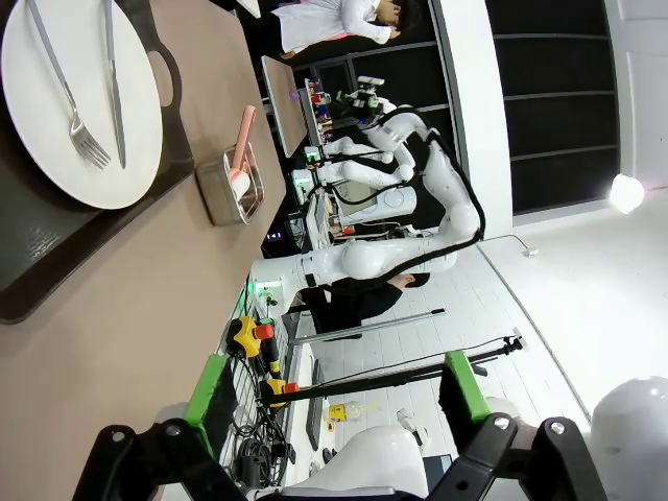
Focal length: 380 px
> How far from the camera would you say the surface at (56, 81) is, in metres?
0.243
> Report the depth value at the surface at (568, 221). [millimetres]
4600
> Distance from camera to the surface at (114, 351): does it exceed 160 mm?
Yes
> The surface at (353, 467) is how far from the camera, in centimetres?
43.4
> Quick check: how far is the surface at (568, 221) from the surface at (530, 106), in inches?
65.9
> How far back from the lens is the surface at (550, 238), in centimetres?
443.7
